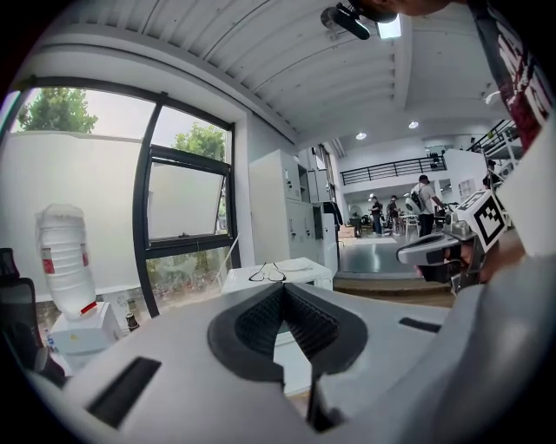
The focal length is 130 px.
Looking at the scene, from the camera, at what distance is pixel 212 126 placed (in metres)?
1.33

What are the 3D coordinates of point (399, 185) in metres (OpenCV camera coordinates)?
(5.547, -1.587, 4.779)

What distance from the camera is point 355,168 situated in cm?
598.4

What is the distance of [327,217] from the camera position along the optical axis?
1.85 meters

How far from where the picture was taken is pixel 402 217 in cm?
408.7

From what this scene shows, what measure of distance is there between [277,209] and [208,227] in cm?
95.3

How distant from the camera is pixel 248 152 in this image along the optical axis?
1327 mm

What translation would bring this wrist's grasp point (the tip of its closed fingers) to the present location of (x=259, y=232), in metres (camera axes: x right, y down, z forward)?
(-0.208, 0.079, 1.121)

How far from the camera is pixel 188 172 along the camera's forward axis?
3.677 feet

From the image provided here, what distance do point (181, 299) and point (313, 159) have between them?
364.9 cm

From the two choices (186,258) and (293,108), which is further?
(293,108)

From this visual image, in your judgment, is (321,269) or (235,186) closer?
(321,269)

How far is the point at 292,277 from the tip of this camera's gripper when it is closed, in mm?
393

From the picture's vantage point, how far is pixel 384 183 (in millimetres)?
5194

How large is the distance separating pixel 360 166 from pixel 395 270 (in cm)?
595.2

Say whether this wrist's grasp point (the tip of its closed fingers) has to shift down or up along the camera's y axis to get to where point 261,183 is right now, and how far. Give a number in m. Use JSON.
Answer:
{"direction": "up", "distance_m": 0.391}

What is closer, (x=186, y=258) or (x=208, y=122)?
(x=186, y=258)

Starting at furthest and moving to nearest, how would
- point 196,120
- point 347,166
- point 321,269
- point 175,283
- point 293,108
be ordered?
1. point 347,166
2. point 293,108
3. point 196,120
4. point 175,283
5. point 321,269

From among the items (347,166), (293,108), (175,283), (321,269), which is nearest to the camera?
(321,269)

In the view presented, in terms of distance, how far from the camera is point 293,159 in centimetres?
126.6

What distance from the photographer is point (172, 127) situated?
0.94 m

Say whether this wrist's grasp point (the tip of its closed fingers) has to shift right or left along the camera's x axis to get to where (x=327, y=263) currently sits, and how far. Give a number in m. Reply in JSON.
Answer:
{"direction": "right", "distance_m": 0.644}

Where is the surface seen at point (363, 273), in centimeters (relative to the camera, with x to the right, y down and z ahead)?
(133.1, 87.8, 180.4)

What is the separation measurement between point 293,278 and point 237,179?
1.28m

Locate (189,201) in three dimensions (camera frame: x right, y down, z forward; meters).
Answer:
(-0.952, -0.183, 1.215)

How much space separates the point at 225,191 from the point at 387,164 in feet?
23.81

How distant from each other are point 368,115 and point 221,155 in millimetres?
2309
